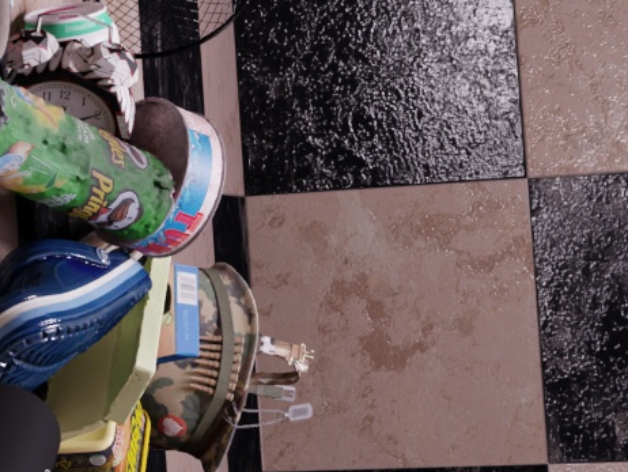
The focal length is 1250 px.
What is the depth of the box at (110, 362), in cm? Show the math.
Endpoints: (171, 261), (51, 410)
Real size ≈ 17.0 cm
Size in pixels = √((171 - 51)² + (410 - 261)²) = 191 px
Distance from the camera = focal length × real size / size in pixels = 1250 × 17.0 / 191 = 111.3 cm
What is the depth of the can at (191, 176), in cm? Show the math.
Endpoints: (192, 111), (142, 252)
Real size ≈ 12.6 cm
Size in pixels = √((192 - 142)² + (252 - 111)²) = 150 px
Distance from the camera = focal length × real size / size in pixels = 1250 × 12.6 / 150 = 105.0 cm
